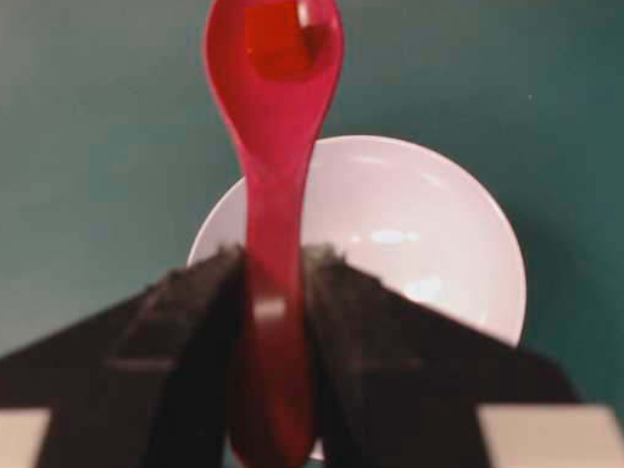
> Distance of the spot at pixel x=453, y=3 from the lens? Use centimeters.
49 cm
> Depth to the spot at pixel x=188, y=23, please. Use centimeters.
52 cm
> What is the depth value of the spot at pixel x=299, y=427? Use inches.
6 in
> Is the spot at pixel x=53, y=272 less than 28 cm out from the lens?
no
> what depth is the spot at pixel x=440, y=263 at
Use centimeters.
39 cm
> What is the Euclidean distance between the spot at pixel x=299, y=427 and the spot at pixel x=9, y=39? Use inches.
19 in
